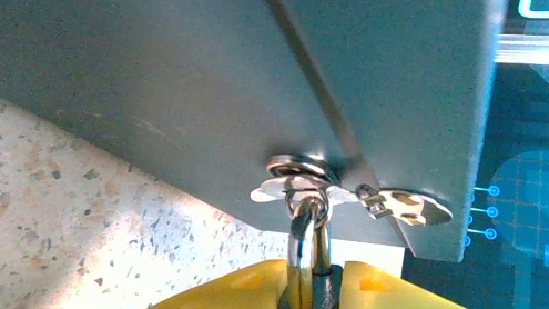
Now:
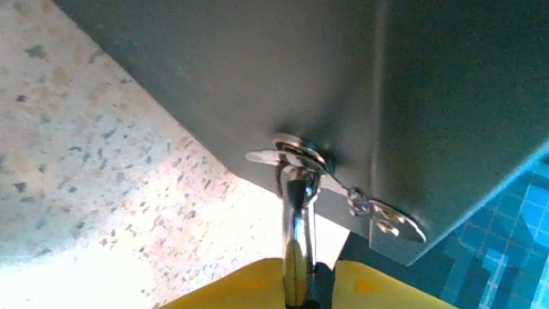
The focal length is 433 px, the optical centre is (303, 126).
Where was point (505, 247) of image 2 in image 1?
out of view
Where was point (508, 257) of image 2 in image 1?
out of view
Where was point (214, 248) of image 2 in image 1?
hidden
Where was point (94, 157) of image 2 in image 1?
[148, 245]
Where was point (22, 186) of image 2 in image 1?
[101, 280]
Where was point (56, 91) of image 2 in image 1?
[110, 200]
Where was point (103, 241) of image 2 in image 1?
out of view
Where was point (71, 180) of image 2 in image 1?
[135, 268]
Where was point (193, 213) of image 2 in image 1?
hidden
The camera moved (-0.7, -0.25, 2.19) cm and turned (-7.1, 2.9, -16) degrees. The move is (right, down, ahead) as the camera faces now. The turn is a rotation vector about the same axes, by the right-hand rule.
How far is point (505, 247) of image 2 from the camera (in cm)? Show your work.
Same point in image 1: out of view, so can't triangulate
Depth by eye ≈ 70.2 cm
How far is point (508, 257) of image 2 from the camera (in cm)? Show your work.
Same point in image 1: out of view, so can't triangulate
Depth by eye ≈ 69.7 cm
